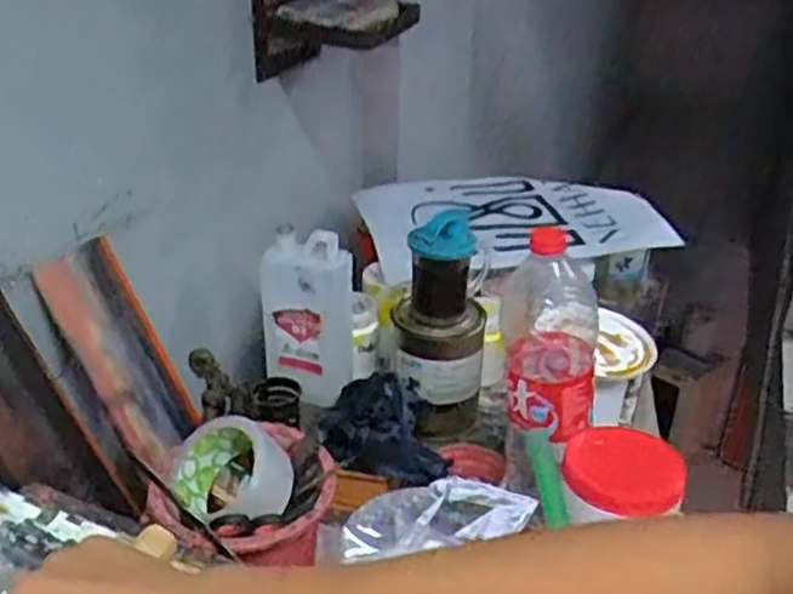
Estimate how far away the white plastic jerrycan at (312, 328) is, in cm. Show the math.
Edges: (315, 229), (315, 405)
True size ~ 20.8 cm
Size in pixels = 405 - 229 = 176 px
Focal length ~ 810 px
Distance = focal length * true size / size in pixels = 810 * 20.8 / 176 = 95.7 cm
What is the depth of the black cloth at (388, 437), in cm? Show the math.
Edges: (354, 380), (419, 486)
True size ~ 12.4 cm
Size in pixels = sqrt((419 - 354)**2 + (486 - 380)**2) = 124 px
Distance = focal length * true size / size in pixels = 810 * 12.4 / 124 = 81.0 cm
